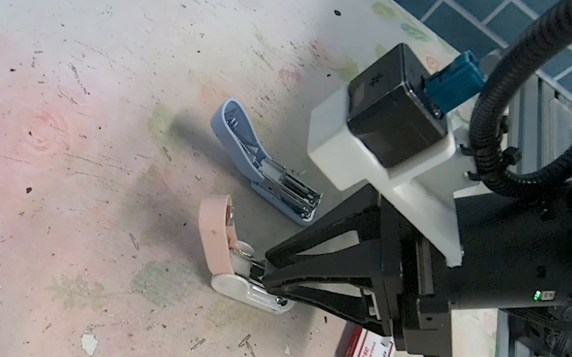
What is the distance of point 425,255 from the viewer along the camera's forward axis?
0.231m

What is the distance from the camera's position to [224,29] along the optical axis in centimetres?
42.9

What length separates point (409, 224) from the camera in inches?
9.44

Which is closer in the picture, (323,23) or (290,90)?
(290,90)

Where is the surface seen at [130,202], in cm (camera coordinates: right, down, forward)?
(-10.7, 1.5, 28.3)

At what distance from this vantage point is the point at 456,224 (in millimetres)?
226

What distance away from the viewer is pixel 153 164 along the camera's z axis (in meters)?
0.310

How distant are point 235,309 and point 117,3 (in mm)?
261

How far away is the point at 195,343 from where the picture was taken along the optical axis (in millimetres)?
256

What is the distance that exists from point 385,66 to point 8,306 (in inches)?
8.52

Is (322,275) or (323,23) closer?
(322,275)

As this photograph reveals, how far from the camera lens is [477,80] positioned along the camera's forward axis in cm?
19.0

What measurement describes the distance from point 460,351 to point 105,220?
0.308 meters

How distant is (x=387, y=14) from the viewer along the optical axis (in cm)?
59.9

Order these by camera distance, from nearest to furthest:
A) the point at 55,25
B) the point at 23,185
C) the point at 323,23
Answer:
the point at 23,185 → the point at 55,25 → the point at 323,23

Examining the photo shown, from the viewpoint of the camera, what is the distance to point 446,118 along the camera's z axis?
198 mm

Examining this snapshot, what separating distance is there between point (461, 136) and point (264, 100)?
22.9cm

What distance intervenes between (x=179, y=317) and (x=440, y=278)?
14.8 centimetres

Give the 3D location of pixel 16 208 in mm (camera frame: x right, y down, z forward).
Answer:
(-165, 15, 238)

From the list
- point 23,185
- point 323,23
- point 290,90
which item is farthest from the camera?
point 323,23

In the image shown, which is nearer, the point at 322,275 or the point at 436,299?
the point at 436,299

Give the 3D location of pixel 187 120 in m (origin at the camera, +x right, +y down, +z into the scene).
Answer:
(-0.081, -0.041, 0.349)

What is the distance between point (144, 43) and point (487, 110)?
10.83 inches
